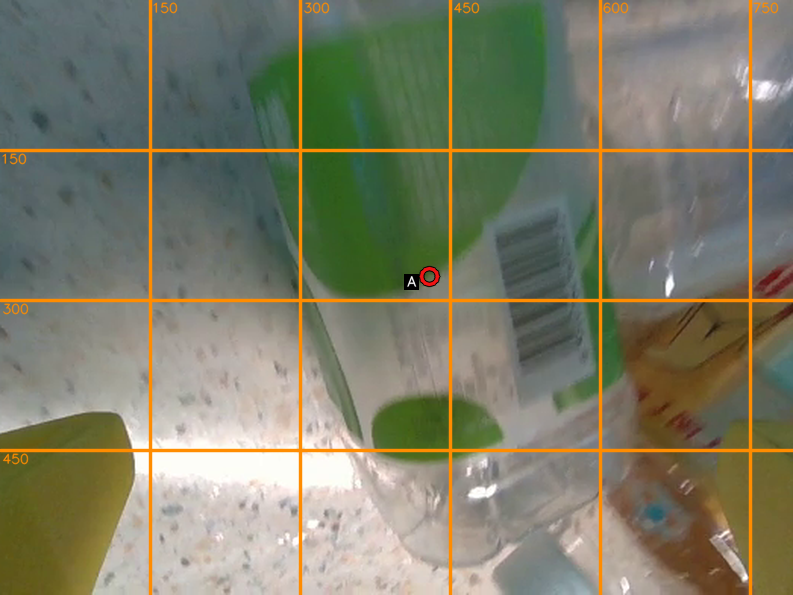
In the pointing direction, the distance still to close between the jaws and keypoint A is 0.013 metres.
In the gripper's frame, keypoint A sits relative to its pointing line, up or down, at 0.023 metres up.
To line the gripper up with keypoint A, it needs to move 0.001 metres to the right.
